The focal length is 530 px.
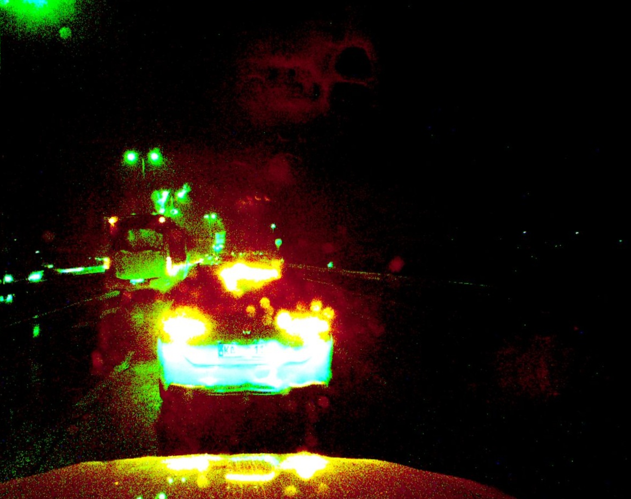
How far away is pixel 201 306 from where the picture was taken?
15.6ft

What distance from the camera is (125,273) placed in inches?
706

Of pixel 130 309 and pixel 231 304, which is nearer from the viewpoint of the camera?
pixel 231 304

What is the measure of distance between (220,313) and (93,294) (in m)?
18.0

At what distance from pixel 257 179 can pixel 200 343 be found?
1580 millimetres

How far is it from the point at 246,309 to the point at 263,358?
1.50 feet

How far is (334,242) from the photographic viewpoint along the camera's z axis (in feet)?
161

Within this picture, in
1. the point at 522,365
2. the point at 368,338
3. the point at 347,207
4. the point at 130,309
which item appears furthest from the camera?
the point at 347,207

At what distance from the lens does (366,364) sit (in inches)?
294

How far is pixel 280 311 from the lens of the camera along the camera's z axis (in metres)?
4.83

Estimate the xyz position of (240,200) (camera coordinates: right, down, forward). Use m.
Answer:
(-0.67, -0.44, 4.76)

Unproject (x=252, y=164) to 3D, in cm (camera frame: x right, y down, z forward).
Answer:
(-56, -75, 473)

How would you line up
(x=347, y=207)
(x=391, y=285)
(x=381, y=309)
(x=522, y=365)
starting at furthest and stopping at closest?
(x=347, y=207) > (x=391, y=285) > (x=381, y=309) > (x=522, y=365)

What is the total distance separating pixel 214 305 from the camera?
477 centimetres

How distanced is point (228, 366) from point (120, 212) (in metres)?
14.7

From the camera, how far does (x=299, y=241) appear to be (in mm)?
76943

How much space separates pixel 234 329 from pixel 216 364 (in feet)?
1.12

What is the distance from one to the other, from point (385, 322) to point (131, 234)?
1000cm

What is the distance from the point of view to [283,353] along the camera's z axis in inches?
188

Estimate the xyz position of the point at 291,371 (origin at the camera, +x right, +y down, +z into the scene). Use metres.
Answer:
(-0.21, 1.06, 4.71)

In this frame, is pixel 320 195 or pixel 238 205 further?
pixel 320 195

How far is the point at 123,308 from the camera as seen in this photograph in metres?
17.9
